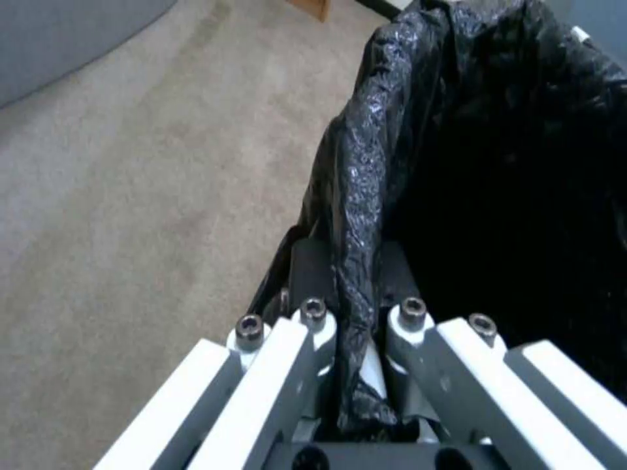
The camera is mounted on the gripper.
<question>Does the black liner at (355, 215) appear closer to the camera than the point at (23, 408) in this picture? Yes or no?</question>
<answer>yes</answer>
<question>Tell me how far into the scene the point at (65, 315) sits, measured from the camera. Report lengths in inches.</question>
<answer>15.3 inches</answer>
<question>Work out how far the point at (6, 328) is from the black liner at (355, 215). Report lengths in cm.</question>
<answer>46.0 centimetres</answer>
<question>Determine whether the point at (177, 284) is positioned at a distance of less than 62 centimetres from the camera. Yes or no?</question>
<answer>yes</answer>
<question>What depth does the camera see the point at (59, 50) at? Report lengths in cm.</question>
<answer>54.4 centimetres</answer>
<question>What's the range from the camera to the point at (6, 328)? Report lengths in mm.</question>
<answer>362 millimetres</answer>
